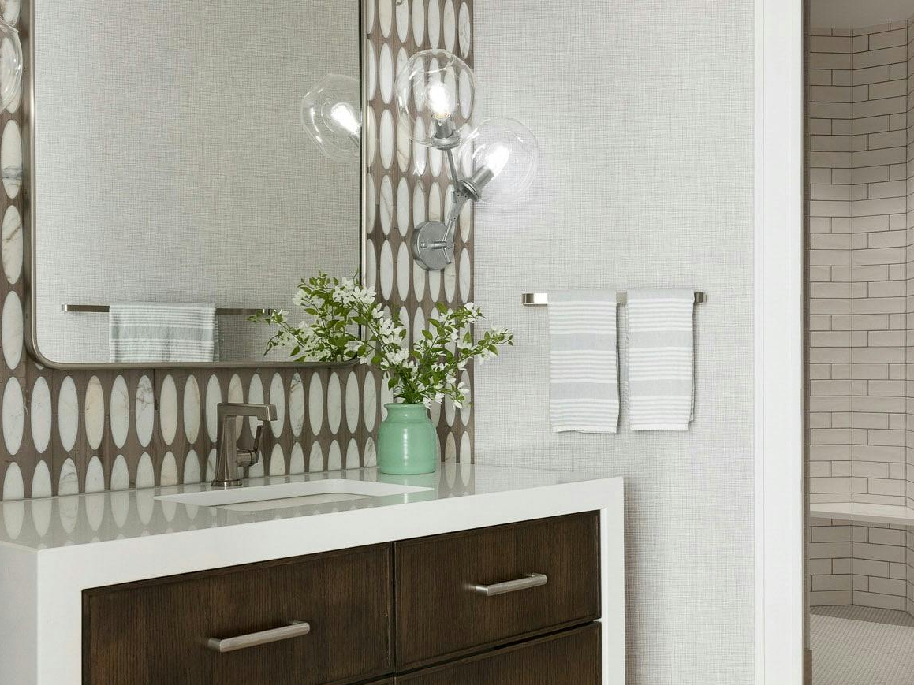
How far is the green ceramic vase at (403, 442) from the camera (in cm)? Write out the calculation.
Edge pixels: (407, 403), (407, 474)
Physical span ≈ 14.2 cm
Span in pixels = 474 − 403 = 71 px
Focal length ≈ 1230 px
Depth = focal length × physical span ÷ span in pixels = 1230 × 14.2 ÷ 71 = 246.0 cm
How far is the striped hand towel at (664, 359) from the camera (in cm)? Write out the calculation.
Edge pixels: (659, 288), (659, 430)
Physical span ≈ 32.3 cm
Span in pixels = 430 − 288 = 142 px
Depth = focal length × physical span ÷ span in pixels = 1230 × 32.3 ÷ 142 = 279.8 cm
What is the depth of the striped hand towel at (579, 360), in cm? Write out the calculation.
Edge pixels: (582, 288), (585, 432)
Physical span ≈ 32.9 cm
Span in pixels = √((585 − 582)² + (432 − 288)²) = 144 px
Depth = focal length × physical span ÷ span in pixels = 1230 × 32.9 ÷ 144 = 281.0 cm
